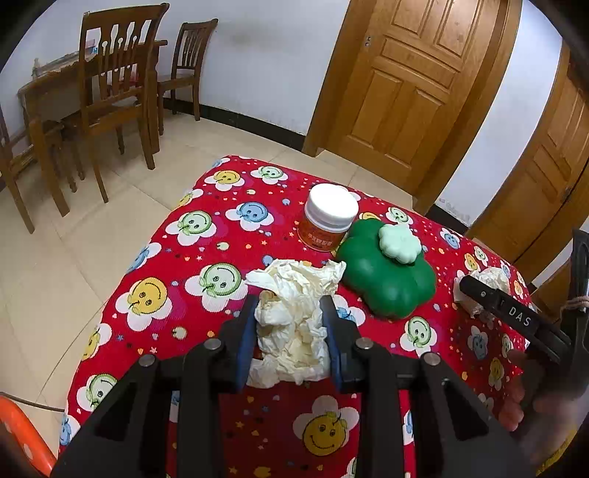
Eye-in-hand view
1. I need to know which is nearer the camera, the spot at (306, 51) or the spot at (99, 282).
Weighing the spot at (306, 51) against the spot at (99, 282) for camera distance, the nearer is the spot at (99, 282).
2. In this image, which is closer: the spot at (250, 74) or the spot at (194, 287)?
Of the two, the spot at (250, 74) and the spot at (194, 287), the one nearest the camera is the spot at (194, 287).
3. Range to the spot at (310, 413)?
From the lens, the spot at (310, 413) is about 0.101 m away.
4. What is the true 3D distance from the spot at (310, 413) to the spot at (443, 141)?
The vector from the spot at (310, 413) to the spot at (443, 141) has a length of 1.663 m.
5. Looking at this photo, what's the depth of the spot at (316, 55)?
In camera coordinates, the spot at (316, 55) has a depth of 1.022 m.
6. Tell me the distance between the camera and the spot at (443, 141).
The estimated depth of the spot at (443, 141) from the camera is 1.166 m.
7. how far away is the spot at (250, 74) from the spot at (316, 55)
Straight-line distance, the spot at (316, 55) to the spot at (250, 74): 0.503 m.
